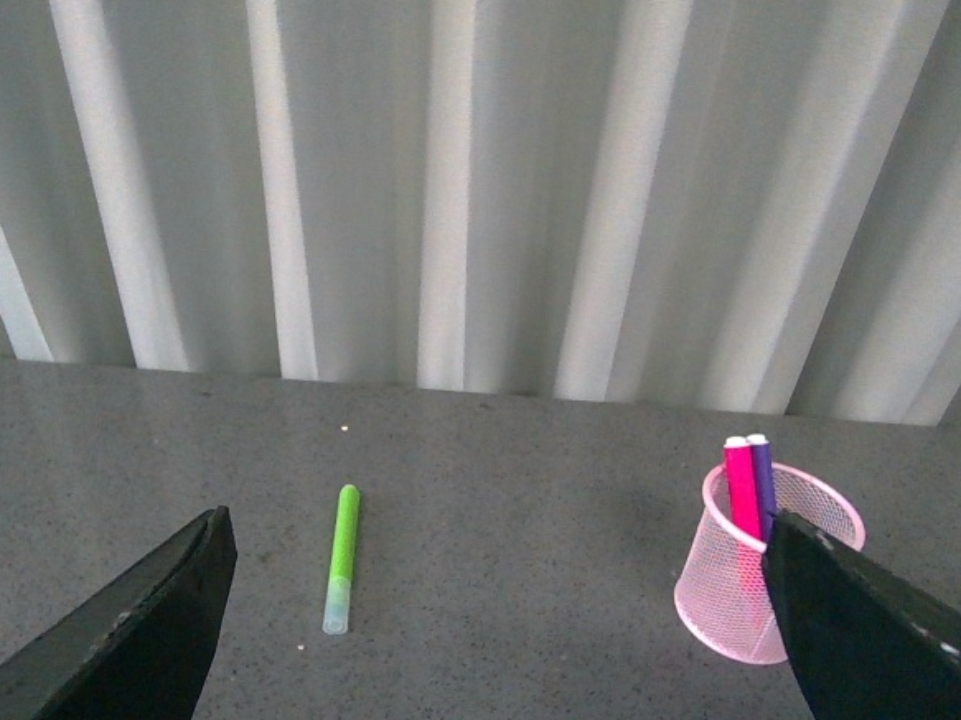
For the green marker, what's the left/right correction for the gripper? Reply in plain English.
With respect to the gripper tips, the lateral displacement of the green marker is 7.1 cm left.
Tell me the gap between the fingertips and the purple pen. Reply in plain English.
Distance from the fingertips to the purple pen: 32.8 cm.
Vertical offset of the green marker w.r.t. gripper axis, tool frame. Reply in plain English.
In gripper coordinates, the vertical delta from the gripper's pointing axis to the green marker is 25.7 cm down.
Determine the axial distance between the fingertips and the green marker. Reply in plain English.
Measured along the approach axis, the fingertips are short of the green marker by 24.5 cm.
